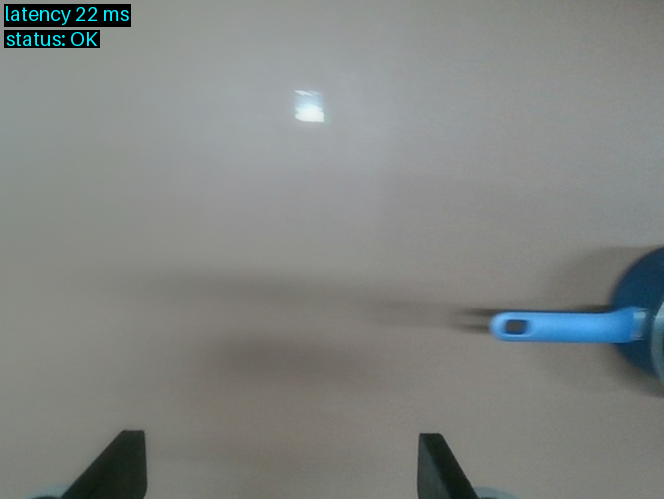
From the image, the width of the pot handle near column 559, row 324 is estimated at 2.9cm.
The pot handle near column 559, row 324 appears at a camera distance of 44.1cm.
